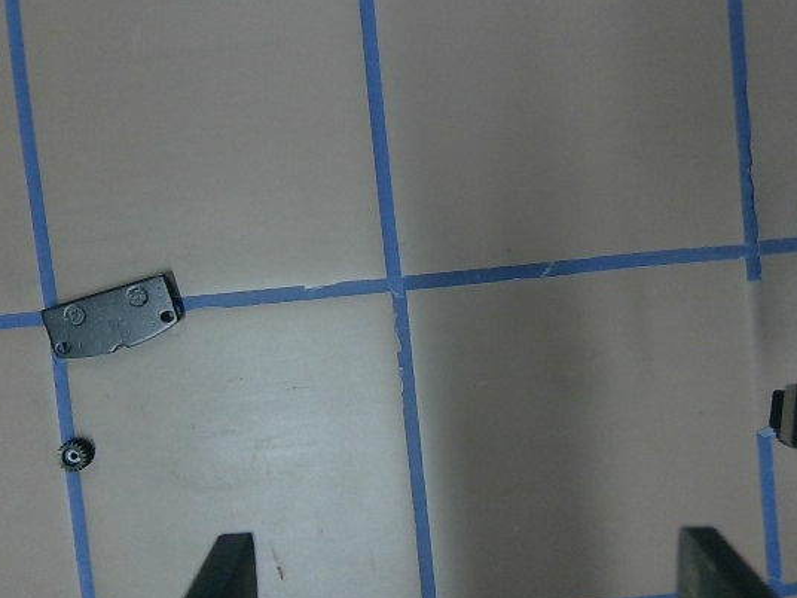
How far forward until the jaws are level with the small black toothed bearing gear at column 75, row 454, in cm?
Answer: 30.7 cm
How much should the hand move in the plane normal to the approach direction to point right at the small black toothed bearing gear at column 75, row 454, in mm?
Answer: 246 mm to the left, 87 mm down
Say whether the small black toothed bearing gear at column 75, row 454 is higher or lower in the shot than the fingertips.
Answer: higher
